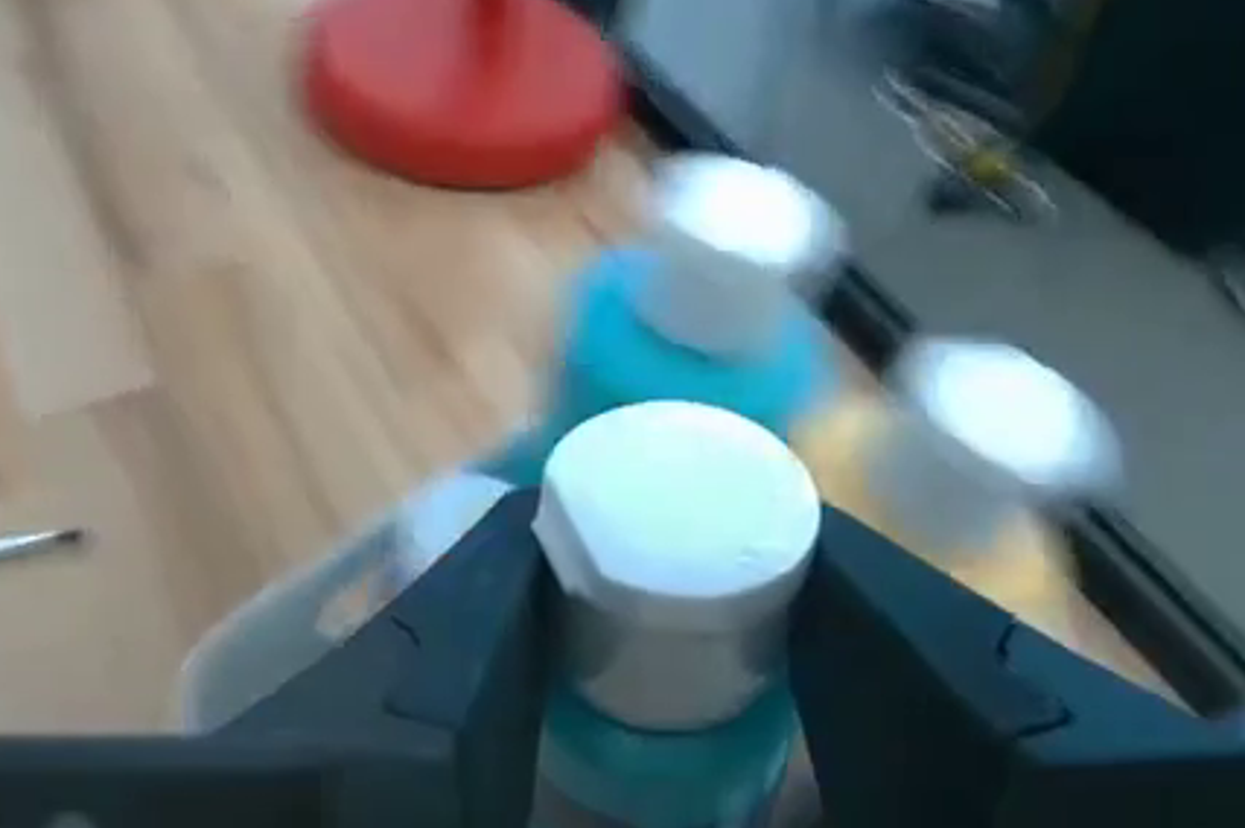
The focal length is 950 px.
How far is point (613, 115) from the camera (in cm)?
44.2
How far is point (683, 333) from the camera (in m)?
0.160
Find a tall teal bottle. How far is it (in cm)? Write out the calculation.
Pixel: (695, 327)
Endpoints: (573, 293), (813, 406)
Size in pixels = √((813 − 573)² + (406 − 293)²) = 265 px
Real size ≈ 4.8 cm
Depth = focal length × real size / size in pixels = 950 × 4.8 / 265 = 17.2 cm
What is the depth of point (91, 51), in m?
0.417
